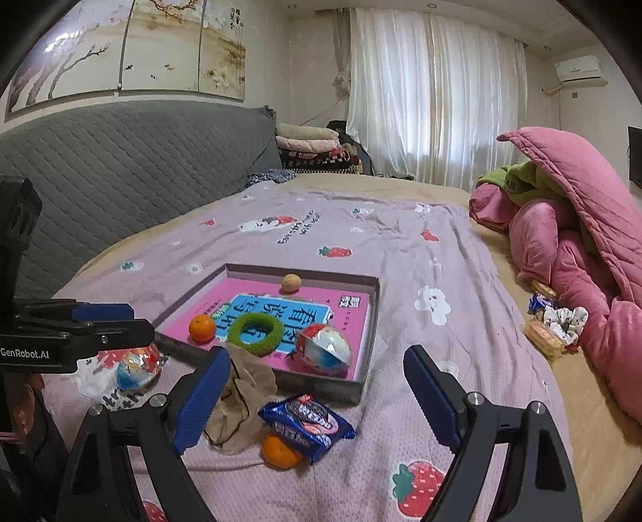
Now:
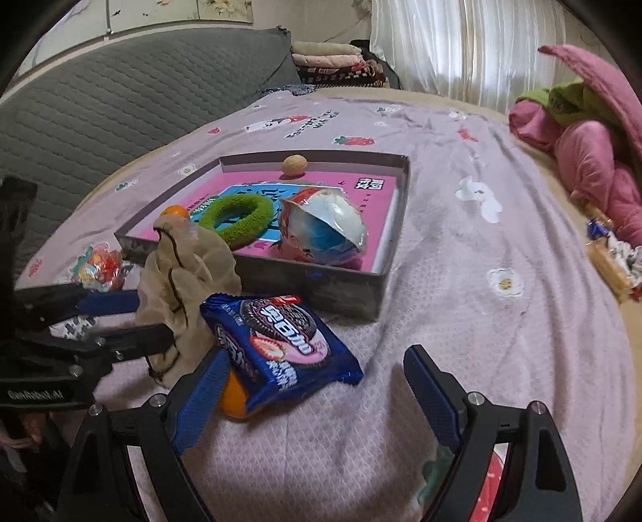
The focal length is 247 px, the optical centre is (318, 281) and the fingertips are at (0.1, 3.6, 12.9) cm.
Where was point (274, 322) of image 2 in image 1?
[307, 414]
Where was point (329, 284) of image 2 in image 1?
[329, 386]
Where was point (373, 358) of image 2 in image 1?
[359, 425]
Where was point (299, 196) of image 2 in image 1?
[310, 331]
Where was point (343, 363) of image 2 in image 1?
[345, 429]
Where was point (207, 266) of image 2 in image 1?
[252, 376]
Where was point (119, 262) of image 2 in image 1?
[158, 355]
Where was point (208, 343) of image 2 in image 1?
[261, 424]
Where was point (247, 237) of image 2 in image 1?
[268, 350]
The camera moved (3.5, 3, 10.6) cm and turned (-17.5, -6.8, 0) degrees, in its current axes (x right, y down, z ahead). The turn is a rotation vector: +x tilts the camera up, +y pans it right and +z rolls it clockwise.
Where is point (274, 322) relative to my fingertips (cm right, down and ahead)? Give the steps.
Match in image 1: (307, 414)
Lens distortion: noticeable, but triangulation still works here
With the camera's turn undone = (307, 414) rotated by (17.5, 6.8, 0) degrees = (336, 328)
Disparity in x = 336 - 274 = 62 px
Pixels from centre = 336 - 318 = 18 px
Depth = (focal length * move right - pixels from centre * move ahead) / disparity = (247 * 3.5 - 18 * 10.6) / 62 = (864.5 - 190.8) / 62 = 673.7 / 62 = 10.9 cm
Right of the camera = (x - centre x) * depth / focal length = (274 - 318) * 10.9 / 247 = -1.9 cm
Down from the camera = (y - centre y) * depth / focal length = (322 - 281) * 10.9 / 247 = 1.8 cm
Offset = (right, down, depth) - fingertips = (-1.9, 1.8, 10.9) - (0.1, 3.6, 12.9) = (-2.0, -1.8, -2.0) cm
If I closed now, would that point be between the fingertips? no
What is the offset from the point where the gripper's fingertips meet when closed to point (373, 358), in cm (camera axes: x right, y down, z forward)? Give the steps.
Match in image 1: (359, 425)
Lens distortion: too large to triangulate
Depth by eye ≈ 12.9 cm
Right of the camera ≈ 3.0 cm
Down from the camera ≈ 4.3 cm
Offset = (right, down, depth) - fingertips = (3.0, 4.3, 12.9) - (0.1, 3.6, 12.9) = (2.9, 0.7, 0.0) cm
If I closed now, would that point be between the fingertips? maybe
